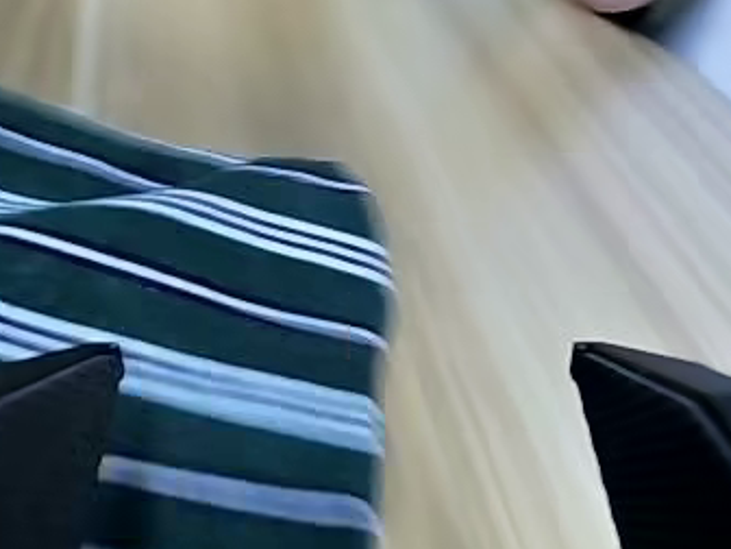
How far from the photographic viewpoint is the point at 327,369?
0.572ft

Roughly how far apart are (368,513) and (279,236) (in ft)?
0.281

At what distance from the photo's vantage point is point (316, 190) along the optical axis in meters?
0.230

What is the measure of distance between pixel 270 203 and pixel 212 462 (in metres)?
0.093

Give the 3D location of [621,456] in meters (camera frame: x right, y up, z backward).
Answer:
(0.034, -0.024, -0.088)

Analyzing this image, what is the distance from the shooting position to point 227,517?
133 millimetres

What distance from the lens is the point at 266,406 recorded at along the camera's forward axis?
0.511ft

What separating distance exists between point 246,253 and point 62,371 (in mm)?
105

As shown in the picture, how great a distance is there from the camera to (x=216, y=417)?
0.146m

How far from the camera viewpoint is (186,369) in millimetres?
150

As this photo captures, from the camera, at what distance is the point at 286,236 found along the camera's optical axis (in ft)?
0.657

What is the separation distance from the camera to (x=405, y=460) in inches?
6.87

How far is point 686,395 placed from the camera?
0.074m

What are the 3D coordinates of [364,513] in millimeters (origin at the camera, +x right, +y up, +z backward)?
(0, -55, -151)

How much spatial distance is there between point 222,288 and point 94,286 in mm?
33

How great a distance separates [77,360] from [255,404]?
0.230 feet

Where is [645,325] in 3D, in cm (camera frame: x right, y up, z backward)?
(13.1, -2.4, -31.3)
